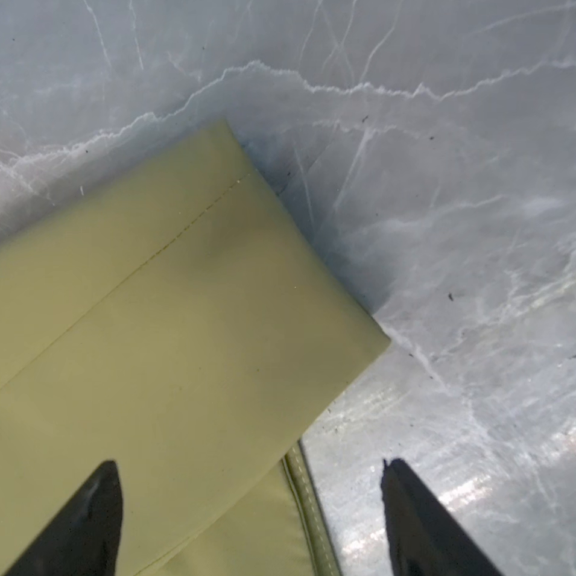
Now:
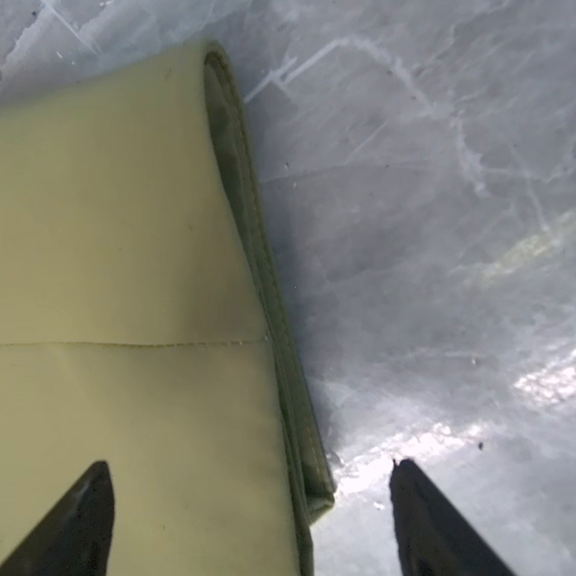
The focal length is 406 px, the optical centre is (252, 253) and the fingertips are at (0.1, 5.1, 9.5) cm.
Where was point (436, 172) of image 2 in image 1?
[451, 436]
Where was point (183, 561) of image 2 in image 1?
out of view
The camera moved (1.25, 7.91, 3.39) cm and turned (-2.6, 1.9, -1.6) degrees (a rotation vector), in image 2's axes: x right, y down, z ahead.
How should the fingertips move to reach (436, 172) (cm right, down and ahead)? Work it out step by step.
In image 1: (451, 436)
Lens distortion: small, but non-square pixels can throw off triangulation
Depth by eye ≈ 11.8 cm
Right of the camera ≈ 5.3 cm
Down from the camera ≈ -2.2 cm
Offset = (right, down, depth) − fingertips = (5.3, -2.2, 11.8) − (0.1, 5.1, 9.5) = (5.2, -7.3, 2.3) cm
Would closing now pinch that exact spot? no
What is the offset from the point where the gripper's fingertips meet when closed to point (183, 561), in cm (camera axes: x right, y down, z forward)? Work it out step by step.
In image 1: out of view, so can't triangulate
Depth by eye ≈ 15.1 cm
Right of the camera ≈ -2.6 cm
Down from the camera ≈ 10.7 cm
Offset = (right, down, depth) − fingertips = (-2.6, 10.7, 15.1) − (0.1, 5.1, 9.5) = (-2.7, 5.6, 5.6) cm
Would closing now pinch that exact spot? no
